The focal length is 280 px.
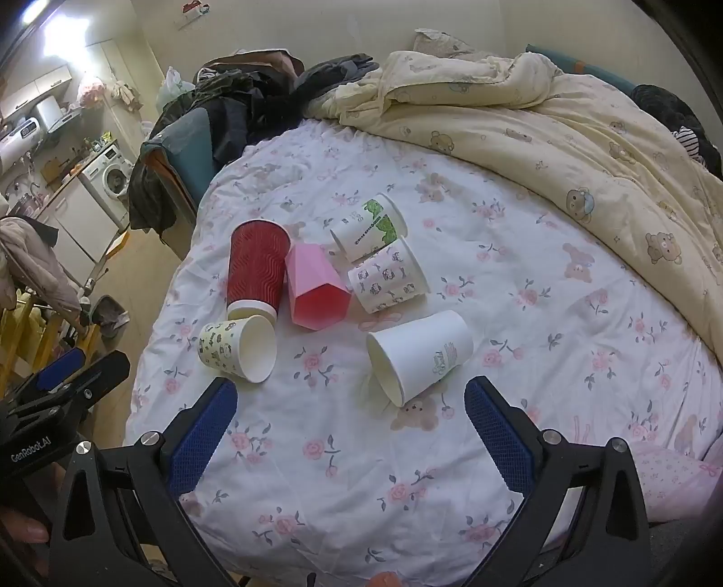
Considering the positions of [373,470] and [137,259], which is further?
[137,259]

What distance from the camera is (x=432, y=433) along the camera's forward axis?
0.704 ft

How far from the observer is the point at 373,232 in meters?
0.326

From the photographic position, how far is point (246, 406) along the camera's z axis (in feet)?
0.878

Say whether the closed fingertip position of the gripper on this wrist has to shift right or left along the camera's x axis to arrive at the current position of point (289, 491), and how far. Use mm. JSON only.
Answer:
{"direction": "left", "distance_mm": 56}

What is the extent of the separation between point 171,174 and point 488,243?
2.070 ft

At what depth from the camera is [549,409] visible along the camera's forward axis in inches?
7.59

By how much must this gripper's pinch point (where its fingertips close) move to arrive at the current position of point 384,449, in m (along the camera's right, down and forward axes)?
(0.029, 0.093, 0.087)

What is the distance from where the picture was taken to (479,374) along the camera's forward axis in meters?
0.241

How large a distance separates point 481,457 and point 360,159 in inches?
21.60

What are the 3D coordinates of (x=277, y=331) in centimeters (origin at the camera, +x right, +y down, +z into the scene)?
(-8.6, 3.7, 32.2)

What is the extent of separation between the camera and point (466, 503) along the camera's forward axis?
0.539ft

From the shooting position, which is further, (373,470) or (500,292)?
(500,292)

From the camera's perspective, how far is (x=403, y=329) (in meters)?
0.226

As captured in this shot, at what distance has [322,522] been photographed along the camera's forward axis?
0.575 feet

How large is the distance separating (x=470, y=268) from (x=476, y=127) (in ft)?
0.974

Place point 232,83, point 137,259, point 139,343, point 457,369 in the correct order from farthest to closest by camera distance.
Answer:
point 137,259
point 139,343
point 232,83
point 457,369

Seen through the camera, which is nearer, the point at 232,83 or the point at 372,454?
the point at 372,454

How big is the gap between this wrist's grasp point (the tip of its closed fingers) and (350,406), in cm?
14.0

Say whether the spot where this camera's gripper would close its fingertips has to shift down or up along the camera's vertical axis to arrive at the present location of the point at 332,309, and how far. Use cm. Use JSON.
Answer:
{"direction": "up", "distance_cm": 2.6}

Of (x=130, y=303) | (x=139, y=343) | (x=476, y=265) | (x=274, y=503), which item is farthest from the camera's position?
(x=130, y=303)

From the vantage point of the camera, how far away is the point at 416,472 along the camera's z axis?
19.3 cm

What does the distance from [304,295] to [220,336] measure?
9.5 cm

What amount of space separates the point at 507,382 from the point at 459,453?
0.272ft

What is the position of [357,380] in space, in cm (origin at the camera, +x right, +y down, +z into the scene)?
(0.7, 8.0, 27.0)

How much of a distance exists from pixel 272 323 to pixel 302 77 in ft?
3.358

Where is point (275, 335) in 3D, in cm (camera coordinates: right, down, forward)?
(-8.5, 4.0, 30.6)
